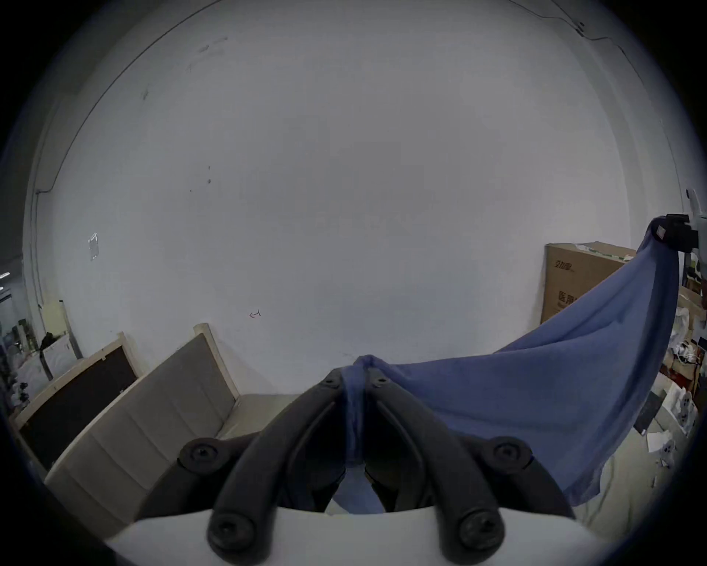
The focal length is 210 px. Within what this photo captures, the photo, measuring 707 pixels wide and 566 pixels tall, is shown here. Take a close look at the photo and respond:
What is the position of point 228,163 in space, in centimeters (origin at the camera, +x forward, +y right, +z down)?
(61.4, -47.1, -45.3)

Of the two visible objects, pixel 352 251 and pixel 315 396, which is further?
pixel 352 251

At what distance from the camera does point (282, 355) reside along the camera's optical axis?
2.619 feet

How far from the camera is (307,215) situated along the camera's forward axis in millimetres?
669

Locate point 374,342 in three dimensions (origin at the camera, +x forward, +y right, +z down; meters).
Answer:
(0.778, 0.078, 0.224)

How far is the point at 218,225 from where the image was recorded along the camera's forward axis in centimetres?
67.2

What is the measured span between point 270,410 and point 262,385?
5.77 inches

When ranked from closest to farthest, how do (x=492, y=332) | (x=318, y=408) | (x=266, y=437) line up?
(x=266, y=437)
(x=318, y=408)
(x=492, y=332)

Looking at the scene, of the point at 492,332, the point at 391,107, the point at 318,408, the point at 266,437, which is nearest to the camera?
the point at 266,437

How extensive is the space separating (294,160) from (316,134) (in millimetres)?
119

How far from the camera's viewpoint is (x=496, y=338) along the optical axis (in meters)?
0.78

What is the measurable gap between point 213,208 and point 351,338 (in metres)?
0.74

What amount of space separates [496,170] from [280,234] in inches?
33.34

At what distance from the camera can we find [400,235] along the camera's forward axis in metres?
0.68

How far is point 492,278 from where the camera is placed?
0.72m

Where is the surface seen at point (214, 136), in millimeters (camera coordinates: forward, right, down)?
(579, -557, -589)

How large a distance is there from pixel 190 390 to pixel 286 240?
0.68 meters

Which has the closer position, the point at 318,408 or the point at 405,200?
the point at 318,408

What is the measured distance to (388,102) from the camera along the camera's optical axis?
0.55 m

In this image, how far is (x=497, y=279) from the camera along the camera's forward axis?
718 mm

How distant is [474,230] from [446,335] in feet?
1.39

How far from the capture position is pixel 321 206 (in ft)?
2.17

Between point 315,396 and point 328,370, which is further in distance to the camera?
point 328,370
